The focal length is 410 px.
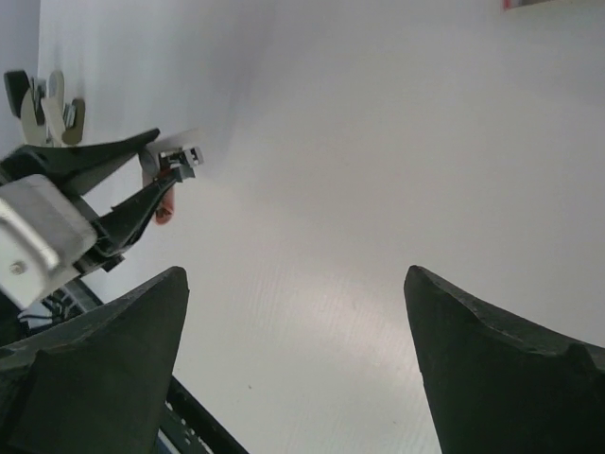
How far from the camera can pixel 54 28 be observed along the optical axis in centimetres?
60.4

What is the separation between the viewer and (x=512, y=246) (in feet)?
0.773

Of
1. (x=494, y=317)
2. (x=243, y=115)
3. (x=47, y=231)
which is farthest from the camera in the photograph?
(x=243, y=115)

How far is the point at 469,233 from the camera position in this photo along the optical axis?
25.0cm

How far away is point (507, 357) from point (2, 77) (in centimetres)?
85.2

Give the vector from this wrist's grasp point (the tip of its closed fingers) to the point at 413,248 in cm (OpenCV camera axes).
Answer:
(7.7, -0.3, 12.5)

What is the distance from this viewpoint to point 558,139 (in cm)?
21.7

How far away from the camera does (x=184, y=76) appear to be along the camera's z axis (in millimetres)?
414

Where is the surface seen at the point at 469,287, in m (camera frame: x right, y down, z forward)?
(0.104, 0.037, 0.253)

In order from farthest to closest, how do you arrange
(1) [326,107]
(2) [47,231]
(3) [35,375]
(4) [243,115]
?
(4) [243,115], (1) [326,107], (2) [47,231], (3) [35,375]

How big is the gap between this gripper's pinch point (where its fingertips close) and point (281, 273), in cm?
20.6

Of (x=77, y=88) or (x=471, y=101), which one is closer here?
(x=471, y=101)

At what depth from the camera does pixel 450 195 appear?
10.06 inches

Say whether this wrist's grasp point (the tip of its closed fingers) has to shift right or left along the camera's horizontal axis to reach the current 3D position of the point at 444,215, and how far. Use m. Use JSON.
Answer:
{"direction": "right", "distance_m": 0.093}

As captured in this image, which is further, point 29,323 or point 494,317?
point 29,323

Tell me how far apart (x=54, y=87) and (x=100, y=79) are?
0.126m

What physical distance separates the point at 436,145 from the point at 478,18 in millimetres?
76

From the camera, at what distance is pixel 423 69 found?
260 millimetres

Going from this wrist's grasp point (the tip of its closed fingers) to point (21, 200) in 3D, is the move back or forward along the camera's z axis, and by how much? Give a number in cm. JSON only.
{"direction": "forward", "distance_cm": 2.5}

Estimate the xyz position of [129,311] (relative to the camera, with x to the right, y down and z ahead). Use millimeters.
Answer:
(-42, 21, 98)

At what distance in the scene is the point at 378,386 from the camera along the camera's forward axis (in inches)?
11.85

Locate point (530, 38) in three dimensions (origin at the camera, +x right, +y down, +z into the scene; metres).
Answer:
(0.125, -0.103, 0.221)

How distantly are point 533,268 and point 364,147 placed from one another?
13.4cm

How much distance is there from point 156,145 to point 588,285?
292mm

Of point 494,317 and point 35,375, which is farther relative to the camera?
point 494,317

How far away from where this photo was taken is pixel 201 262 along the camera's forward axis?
0.423 meters

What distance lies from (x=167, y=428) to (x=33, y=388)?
0.501m
